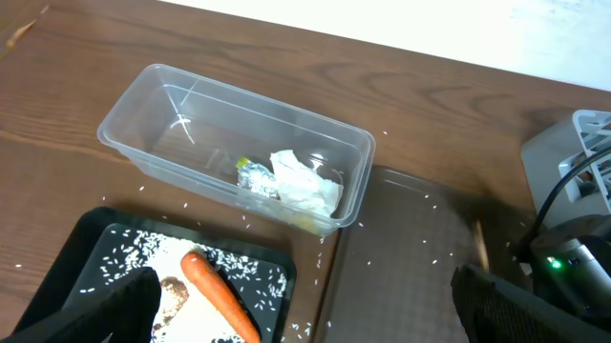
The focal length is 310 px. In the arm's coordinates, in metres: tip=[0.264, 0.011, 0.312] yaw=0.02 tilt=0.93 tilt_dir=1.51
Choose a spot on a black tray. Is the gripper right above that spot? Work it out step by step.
Black tray: at (81, 242)
Where the gripper would land: (276, 317)
Error right in the image: about -0.241 m
Error up in the image: about 0.078 m
Image right, in the arm's axes = (cos(yaw), sin(yaw)) = (cos(0.02), sin(0.02)) = (1.000, 0.020)
Image up, in the arm's axes = (-sin(yaw), cos(yaw)) = (-0.020, 1.000)
Move = error right * image right + error up * image up = -0.241 * (1.000, 0.020) + 0.078 * (-0.020, 1.000) = (-0.243, 0.073) m
New position = tip + move = (0.264, 0.011) + (-0.243, 0.073) = (0.021, 0.084) m
Length of the move = sqrt((-0.243)^2 + 0.073^2) = 0.254 m
Lined up (within 0.02 m)? 0.254 >= 0.02, so no
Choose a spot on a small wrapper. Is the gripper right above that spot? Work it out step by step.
Small wrapper: at (250, 173)
Where the gripper would land: (276, 317)
Error right in the image: about -0.045 m
Error up in the image: about 0.179 m
Image right, in the arm's axes = (cos(yaw), sin(yaw)) = (cos(0.02), sin(0.02)) = (1.000, 0.020)
Image up, in the arm's axes = (-sin(yaw), cos(yaw)) = (-0.020, 1.000)
Move = error right * image right + error up * image up = -0.045 * (1.000, 0.020) + 0.179 * (-0.020, 1.000) = (-0.049, 0.178) m
New position = tip + move = (0.264, 0.011) + (-0.049, 0.178) = (0.215, 0.189) m
Length of the move = sqrt((-0.049)^2 + 0.178^2) = 0.185 m
Lined up (within 0.02 m)? 0.185 >= 0.02, so no
